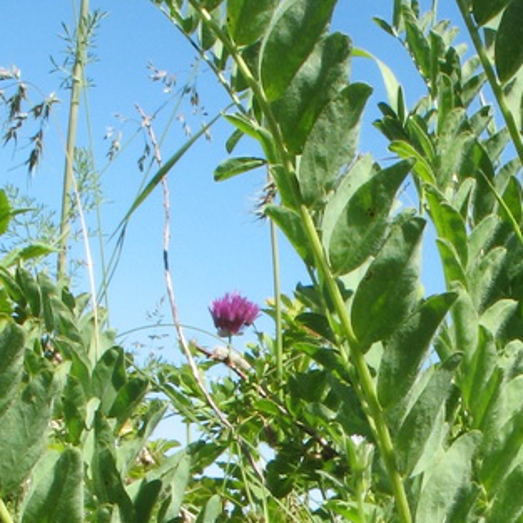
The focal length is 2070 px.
the green leaflet near (x=22, y=430) depth from viewpoint (meters) ... 0.536
